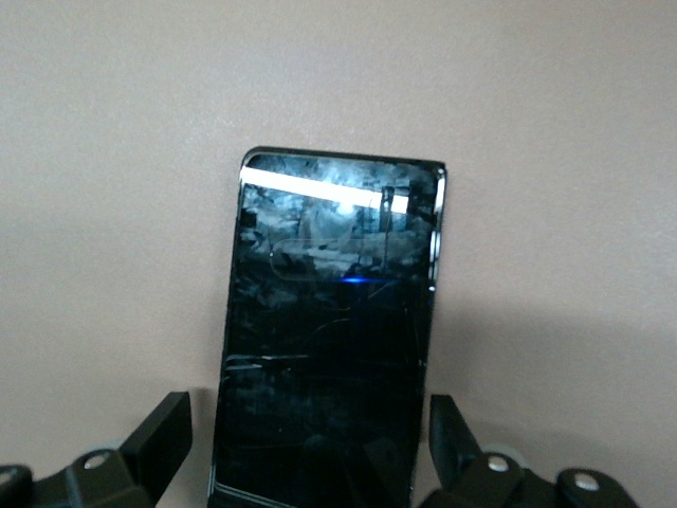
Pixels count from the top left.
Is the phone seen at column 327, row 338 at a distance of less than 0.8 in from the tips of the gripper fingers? no
